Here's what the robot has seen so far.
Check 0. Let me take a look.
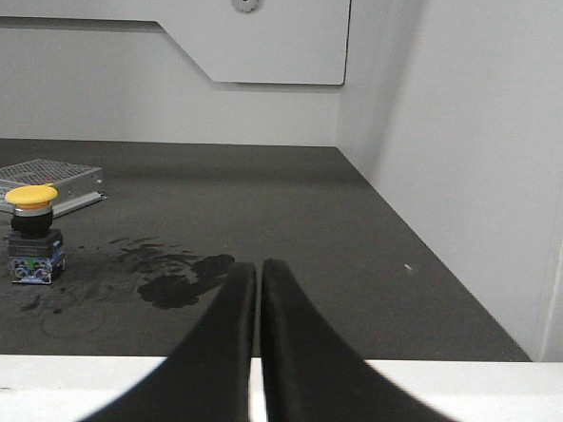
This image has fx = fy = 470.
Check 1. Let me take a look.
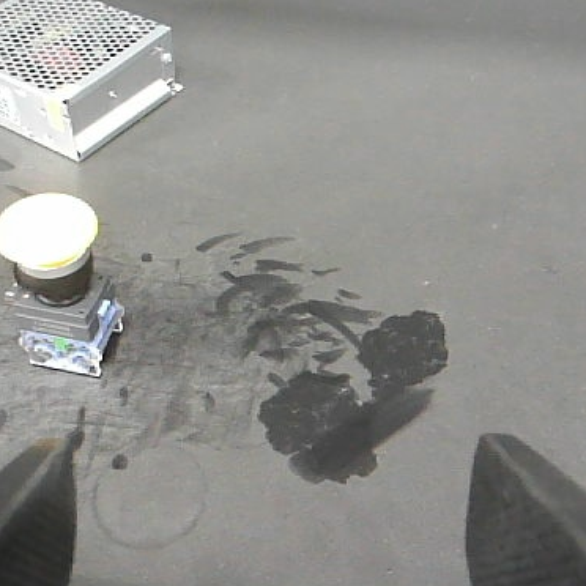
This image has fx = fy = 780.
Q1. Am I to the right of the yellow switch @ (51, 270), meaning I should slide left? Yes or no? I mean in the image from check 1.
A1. yes

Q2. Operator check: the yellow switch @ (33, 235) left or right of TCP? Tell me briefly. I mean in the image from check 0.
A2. That's left.

